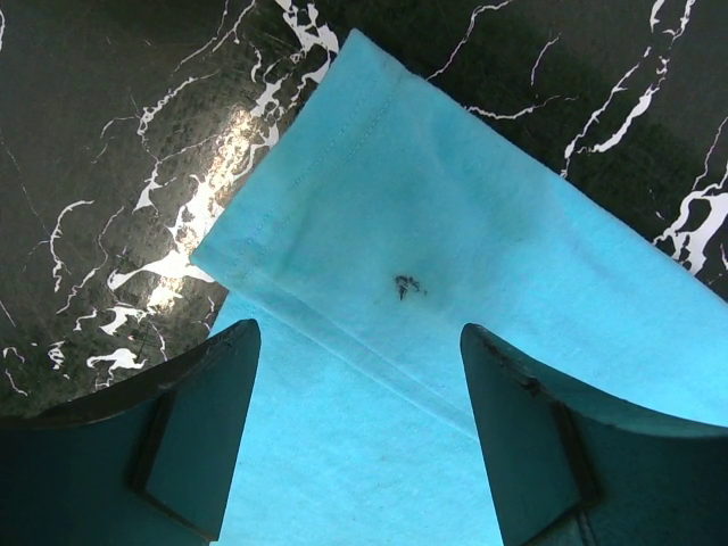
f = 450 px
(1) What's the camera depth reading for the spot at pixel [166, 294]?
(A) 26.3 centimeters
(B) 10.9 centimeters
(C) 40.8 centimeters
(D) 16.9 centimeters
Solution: (D)
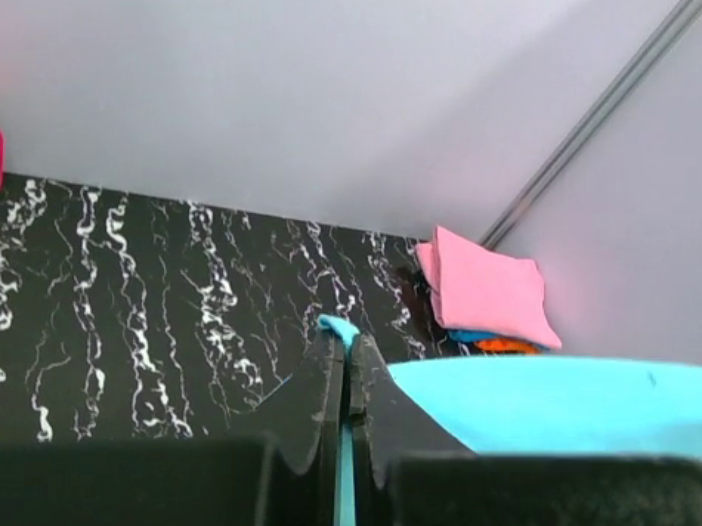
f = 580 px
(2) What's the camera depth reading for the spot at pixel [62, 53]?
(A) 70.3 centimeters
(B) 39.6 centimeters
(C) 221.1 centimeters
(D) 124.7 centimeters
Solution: (A)
